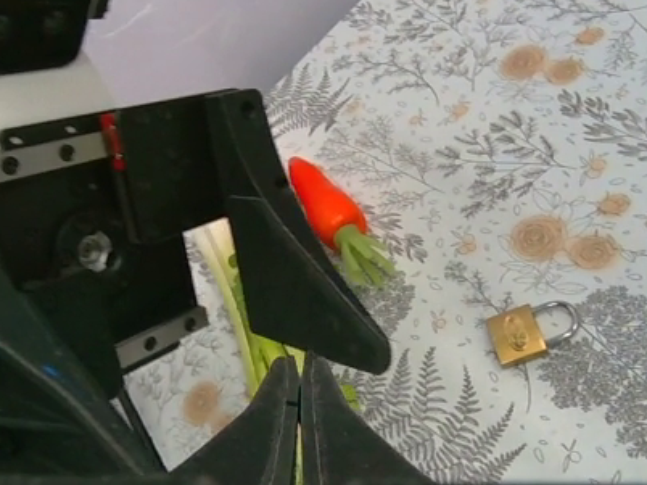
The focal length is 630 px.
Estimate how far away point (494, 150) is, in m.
0.52
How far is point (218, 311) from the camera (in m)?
0.58
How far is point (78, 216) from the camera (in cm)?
22.5
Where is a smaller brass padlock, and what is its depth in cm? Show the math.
Position in the image: (517, 334)
Opposite edges: (492, 344), (577, 313)
Size in pixels = sqrt((577 - 492)^2 + (344 - 313)^2) = 90 px
Actual size ≈ 5.9 cm
Depth = focal length * actual size / size in pixels = 630 * 5.9 / 90 = 41.3 cm
